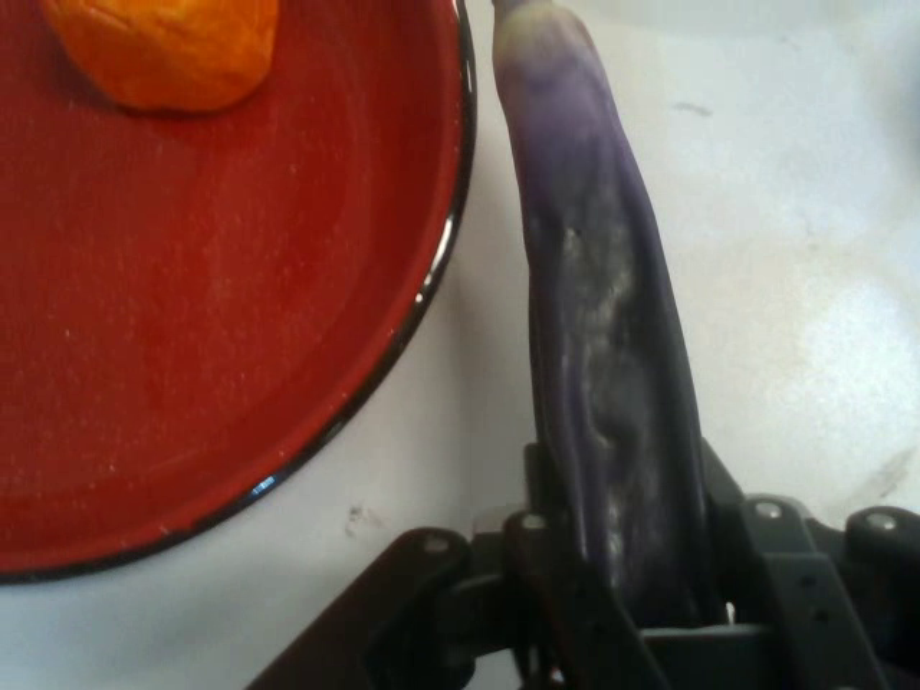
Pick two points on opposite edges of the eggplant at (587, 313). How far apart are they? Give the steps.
True span ≈ 2.8 cm
Edge pixels: (531, 321), (675, 301)
Span in pixels = √((675 - 531)² + (321 - 301)²) = 145 px
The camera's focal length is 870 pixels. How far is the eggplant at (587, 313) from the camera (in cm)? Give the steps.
Depth = focal length · true span / span in pixels = 870 · 2.8 / 145 = 16.8 cm
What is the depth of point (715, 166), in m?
0.256
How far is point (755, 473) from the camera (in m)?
0.241
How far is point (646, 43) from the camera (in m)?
0.263
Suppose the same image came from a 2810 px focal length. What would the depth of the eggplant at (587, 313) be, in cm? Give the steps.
Depth = focal length · true span / span in pixels = 2810 · 2.8 / 145 = 54.3 cm
